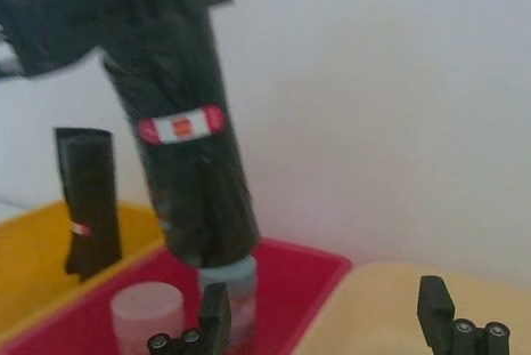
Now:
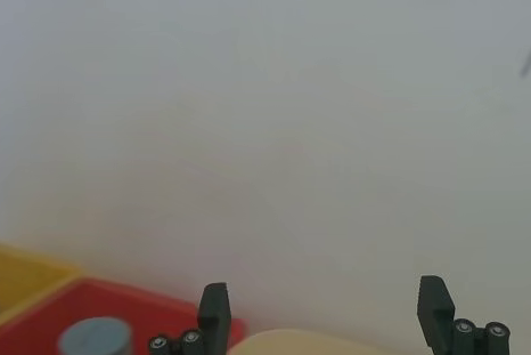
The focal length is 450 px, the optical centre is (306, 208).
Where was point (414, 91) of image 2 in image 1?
[513, 36]
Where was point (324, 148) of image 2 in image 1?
[423, 96]
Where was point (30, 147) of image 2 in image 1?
hidden
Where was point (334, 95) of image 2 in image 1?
[435, 44]
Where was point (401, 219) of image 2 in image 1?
[497, 159]
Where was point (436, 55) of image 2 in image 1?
out of view
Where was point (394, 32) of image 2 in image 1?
out of view
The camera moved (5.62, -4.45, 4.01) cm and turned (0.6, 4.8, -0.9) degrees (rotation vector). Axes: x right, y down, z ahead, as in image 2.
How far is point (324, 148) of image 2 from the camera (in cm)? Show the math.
In image 1: (423, 96)
Lens distortion: small
With the camera's turn undone = (423, 96) rotated by (-0.6, -4.8, 0.9) degrees = (385, 104)
Parallax in x = 385 − 324 = 61 px
Pixels from centre = 385 − 306 = 79 px
Depth = (focal length × move right − pixels from centre × move ahead) ÷ parallax = (450 × 5.62 − 79 × 4.01) ÷ 61 = (2529 − 316.79) ÷ 61 = 2212.21 ÷ 61 = 36.3 cm
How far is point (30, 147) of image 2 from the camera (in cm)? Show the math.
In image 1: hidden, so can't triangulate
Estimated depth ≈ 45.4 cm
